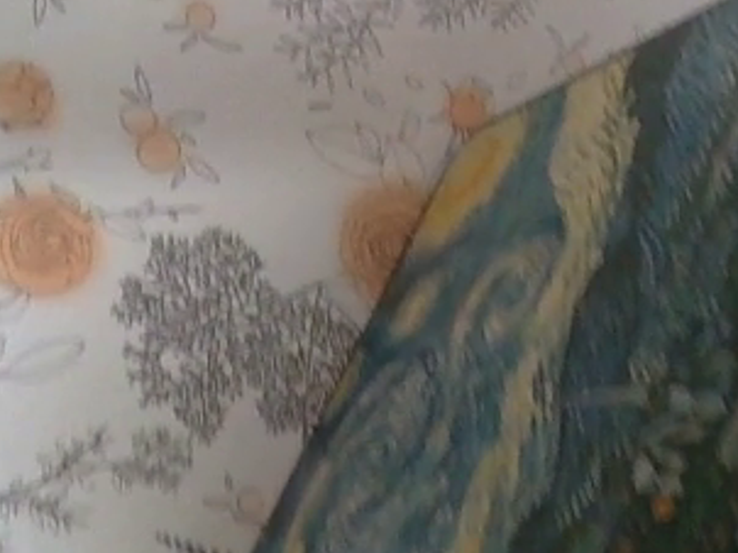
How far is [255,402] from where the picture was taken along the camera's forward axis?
10.76 inches

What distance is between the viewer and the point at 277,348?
27.9cm

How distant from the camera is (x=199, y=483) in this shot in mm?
262

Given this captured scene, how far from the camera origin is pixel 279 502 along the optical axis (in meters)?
0.268

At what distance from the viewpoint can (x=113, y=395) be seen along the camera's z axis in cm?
25.7

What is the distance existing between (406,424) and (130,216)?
0.333 feet

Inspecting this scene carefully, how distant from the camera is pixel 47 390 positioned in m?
0.250

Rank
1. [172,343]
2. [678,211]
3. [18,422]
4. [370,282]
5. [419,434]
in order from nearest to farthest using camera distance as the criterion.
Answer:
1. [678,211]
2. [419,434]
3. [18,422]
4. [172,343]
5. [370,282]

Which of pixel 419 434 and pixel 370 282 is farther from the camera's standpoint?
pixel 370 282

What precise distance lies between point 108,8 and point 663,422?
0.200m

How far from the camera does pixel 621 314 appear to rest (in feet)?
0.568

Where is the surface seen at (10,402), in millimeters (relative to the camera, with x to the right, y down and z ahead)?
(-93, 33, 246)

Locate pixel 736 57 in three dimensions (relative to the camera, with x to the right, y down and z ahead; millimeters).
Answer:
(72, -43, 193)

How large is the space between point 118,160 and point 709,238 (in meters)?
0.167

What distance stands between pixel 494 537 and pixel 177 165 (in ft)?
0.508

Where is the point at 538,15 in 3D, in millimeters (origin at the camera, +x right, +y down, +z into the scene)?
(58, -88, 340)

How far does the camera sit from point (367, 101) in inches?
12.04

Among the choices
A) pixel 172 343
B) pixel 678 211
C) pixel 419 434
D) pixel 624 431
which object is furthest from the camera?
pixel 172 343

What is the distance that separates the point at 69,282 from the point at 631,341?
0.513 ft

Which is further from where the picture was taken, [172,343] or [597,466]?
[172,343]

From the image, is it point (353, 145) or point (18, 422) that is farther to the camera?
point (353, 145)

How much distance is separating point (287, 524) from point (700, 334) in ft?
0.450

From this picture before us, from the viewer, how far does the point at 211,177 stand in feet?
0.918
